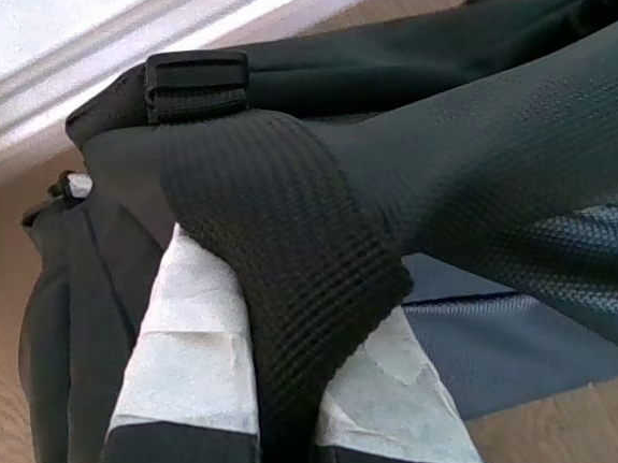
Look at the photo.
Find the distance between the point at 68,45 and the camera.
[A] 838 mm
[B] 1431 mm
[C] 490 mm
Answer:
A
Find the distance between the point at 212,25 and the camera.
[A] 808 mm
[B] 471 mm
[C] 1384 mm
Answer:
A
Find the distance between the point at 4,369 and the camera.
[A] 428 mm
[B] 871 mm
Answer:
B
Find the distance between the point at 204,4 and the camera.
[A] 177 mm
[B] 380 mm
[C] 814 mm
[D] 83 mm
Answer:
C
